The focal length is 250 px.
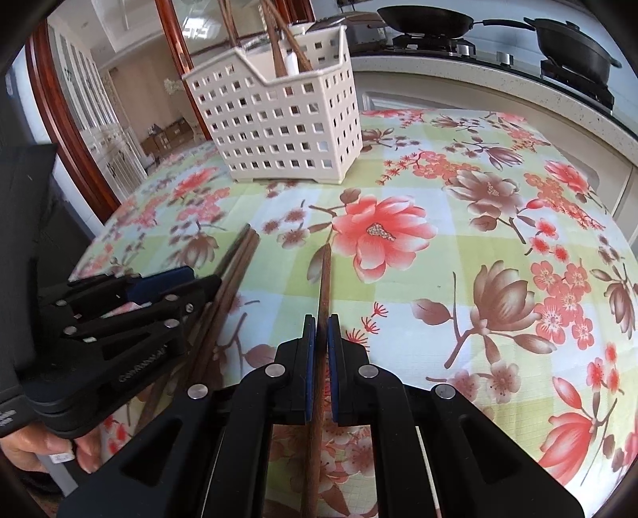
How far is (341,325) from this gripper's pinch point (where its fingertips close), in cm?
1.2

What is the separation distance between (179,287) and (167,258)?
0.109 metres

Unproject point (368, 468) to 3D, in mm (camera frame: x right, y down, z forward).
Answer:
(22, 94, 82)

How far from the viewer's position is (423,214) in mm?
176

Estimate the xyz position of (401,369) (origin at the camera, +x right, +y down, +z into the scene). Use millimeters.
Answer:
(41, 53, 111)

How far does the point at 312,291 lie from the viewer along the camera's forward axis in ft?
0.502

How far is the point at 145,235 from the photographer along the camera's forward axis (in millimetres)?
260

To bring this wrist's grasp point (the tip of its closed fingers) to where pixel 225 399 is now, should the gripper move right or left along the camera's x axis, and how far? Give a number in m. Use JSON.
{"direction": "left", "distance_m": 0.033}

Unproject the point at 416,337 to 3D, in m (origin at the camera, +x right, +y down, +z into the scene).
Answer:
(0.051, 0.039, 0.120)

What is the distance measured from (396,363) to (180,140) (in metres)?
5.379

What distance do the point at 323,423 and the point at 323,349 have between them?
0.039 m

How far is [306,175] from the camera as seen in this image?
22.8 centimetres

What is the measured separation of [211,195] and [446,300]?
273mm

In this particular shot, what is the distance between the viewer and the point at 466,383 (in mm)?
97

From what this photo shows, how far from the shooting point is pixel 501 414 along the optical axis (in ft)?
0.262

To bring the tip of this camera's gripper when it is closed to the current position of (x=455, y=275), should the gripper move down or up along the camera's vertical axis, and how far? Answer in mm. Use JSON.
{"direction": "up", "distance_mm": 29}

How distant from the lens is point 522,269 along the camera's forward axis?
4.95 inches

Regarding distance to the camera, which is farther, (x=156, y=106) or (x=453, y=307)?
(x=156, y=106)

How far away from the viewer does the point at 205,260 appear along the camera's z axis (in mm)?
196

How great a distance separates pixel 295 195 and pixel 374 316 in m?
0.143

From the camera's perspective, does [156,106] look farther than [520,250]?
Yes

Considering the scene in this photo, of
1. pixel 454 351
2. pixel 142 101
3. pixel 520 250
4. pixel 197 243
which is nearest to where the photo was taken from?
pixel 454 351

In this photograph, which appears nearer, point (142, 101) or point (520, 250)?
point (520, 250)

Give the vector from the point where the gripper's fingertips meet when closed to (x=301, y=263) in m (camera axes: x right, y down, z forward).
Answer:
(-0.015, -0.037, 0.041)

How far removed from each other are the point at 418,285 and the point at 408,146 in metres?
0.194

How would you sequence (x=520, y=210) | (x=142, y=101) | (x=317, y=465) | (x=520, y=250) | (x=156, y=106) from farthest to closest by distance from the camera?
1. (x=156, y=106)
2. (x=142, y=101)
3. (x=520, y=210)
4. (x=520, y=250)
5. (x=317, y=465)

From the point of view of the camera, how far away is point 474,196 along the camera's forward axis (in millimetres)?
179
